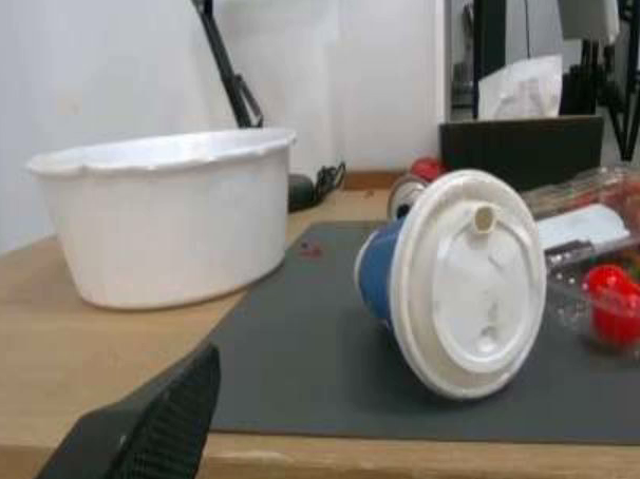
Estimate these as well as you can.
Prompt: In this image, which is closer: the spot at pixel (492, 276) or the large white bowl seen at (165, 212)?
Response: the spot at pixel (492, 276)

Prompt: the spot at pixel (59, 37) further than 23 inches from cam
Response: yes

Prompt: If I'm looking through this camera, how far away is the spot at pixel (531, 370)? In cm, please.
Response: 28.2 centimetres

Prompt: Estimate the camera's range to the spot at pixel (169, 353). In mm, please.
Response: 357 millimetres

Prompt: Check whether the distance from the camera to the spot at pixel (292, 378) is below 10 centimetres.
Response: no

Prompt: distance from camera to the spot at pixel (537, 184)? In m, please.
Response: 0.711 metres

